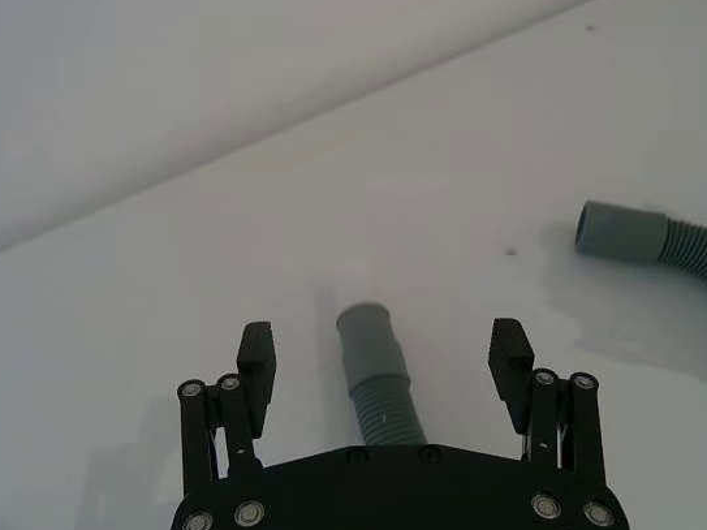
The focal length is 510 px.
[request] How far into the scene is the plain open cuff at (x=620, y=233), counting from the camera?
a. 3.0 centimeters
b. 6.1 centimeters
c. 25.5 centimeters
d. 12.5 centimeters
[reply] c
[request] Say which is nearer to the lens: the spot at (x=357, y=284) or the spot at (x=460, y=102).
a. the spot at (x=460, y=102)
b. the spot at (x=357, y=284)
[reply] b
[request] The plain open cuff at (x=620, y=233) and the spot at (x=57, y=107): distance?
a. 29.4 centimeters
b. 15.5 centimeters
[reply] a
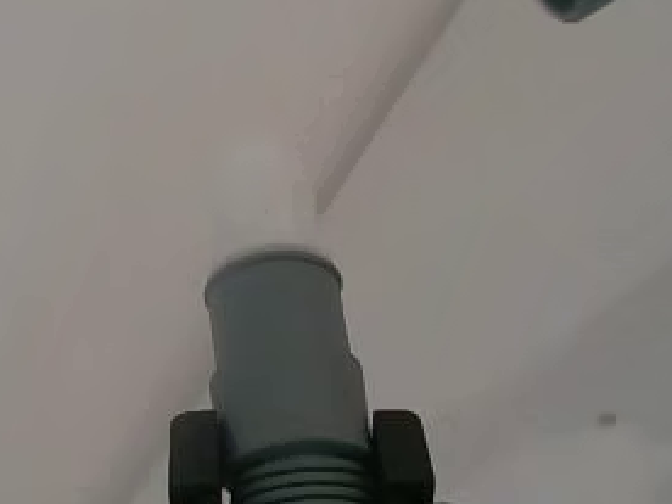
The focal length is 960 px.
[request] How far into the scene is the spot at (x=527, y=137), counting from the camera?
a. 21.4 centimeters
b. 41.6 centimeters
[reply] b
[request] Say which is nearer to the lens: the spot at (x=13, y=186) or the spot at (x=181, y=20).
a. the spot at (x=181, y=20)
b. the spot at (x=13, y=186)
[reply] b
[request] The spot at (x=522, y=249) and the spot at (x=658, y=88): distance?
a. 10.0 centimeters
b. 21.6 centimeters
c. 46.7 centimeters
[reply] a
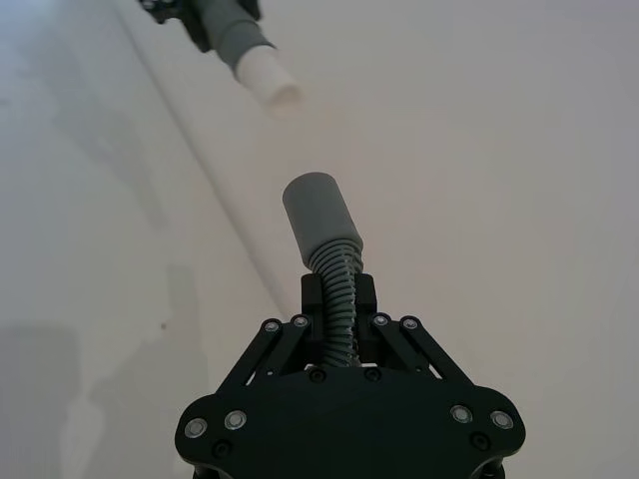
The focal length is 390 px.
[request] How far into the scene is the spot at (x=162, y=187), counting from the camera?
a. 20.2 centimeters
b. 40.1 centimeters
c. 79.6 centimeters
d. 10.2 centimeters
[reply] b
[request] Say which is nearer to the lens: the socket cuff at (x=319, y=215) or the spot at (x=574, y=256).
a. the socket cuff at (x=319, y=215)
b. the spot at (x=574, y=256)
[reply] a
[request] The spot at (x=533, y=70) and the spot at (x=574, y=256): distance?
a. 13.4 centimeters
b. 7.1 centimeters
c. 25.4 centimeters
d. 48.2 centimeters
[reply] c
